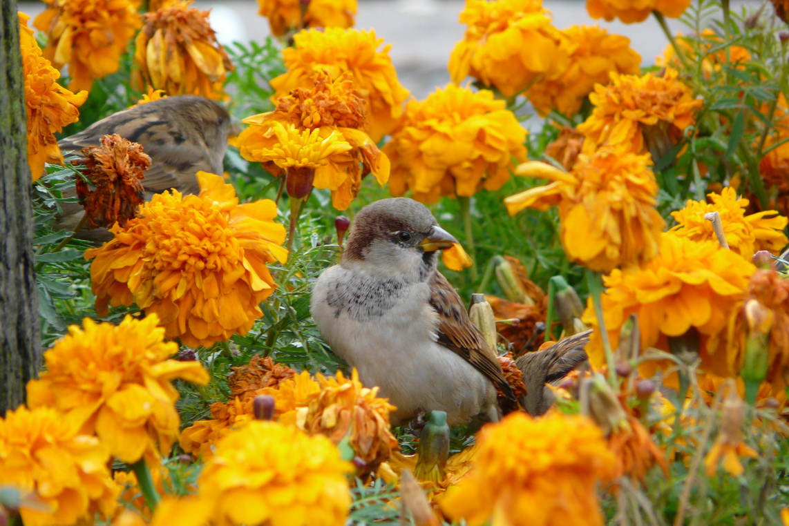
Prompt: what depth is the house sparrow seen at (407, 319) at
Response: 47.8 centimetres

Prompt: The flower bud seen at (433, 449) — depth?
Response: 39.2 centimetres

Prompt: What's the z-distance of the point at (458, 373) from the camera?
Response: 48.1 centimetres

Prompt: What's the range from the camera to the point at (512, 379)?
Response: 47.9 centimetres

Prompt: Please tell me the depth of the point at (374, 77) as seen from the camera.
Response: 51.9 centimetres

